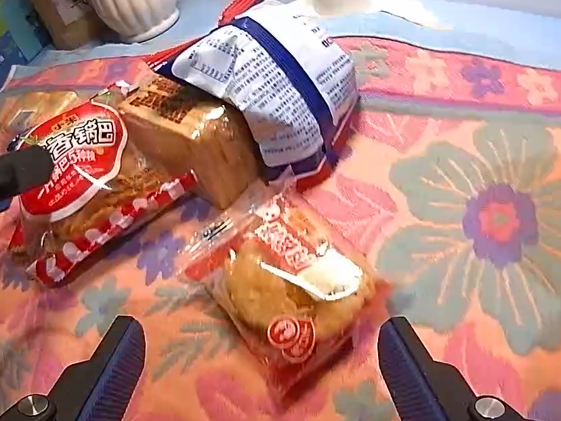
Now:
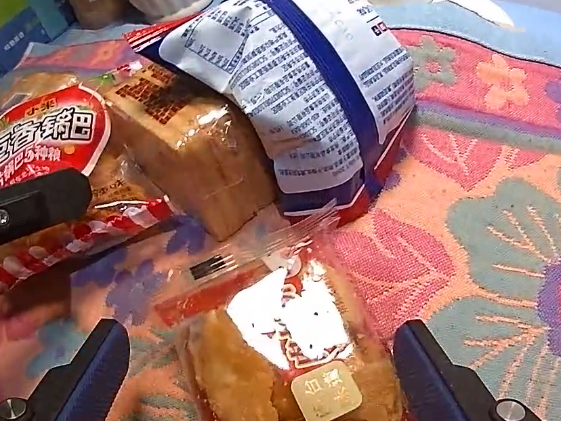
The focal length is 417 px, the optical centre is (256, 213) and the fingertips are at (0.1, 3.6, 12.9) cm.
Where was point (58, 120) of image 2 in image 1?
[86, 129]
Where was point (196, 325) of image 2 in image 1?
[215, 270]
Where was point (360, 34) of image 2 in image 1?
[314, 48]
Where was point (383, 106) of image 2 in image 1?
[334, 98]
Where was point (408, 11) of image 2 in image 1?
[349, 21]
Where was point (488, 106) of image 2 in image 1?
[416, 90]
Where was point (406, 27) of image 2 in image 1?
[348, 35]
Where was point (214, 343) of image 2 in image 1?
[235, 274]
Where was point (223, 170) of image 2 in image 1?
[224, 153]
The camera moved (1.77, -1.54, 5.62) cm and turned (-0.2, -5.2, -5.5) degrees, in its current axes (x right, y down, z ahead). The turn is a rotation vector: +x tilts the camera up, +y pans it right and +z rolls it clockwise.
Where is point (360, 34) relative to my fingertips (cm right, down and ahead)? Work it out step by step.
Same point in image 1: (314, 48)
Lens distortion: too large to triangulate
Depth ≈ 13.8 cm
Right of the camera ≈ 3.8 cm
Down from the camera ≈ -6.5 cm
Offset = (right, down, depth) - fingertips = (3.8, -6.5, 13.8) - (0.1, 3.6, 12.9) = (3.7, -10.1, 0.9) cm
Between the fingers? no
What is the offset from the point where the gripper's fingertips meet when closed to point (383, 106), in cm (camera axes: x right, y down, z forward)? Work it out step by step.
Same point in image 1: (334, 98)
Lens distortion: small
With the camera's turn undone = (334, 98) rotated by (0.2, 5.2, 5.5) degrees = (385, 104)
Disparity in x = 385 - 383 = 2 px, too small to triangulate
Depth ≈ 14.4 cm
Right of the camera ≈ 4.6 cm
Down from the camera ≈ -3.9 cm
Offset = (right, down, depth) - fingertips = (4.6, -3.9, 14.4) - (0.1, 3.6, 12.9) = (4.5, -7.5, 1.5) cm
Between the fingers? no
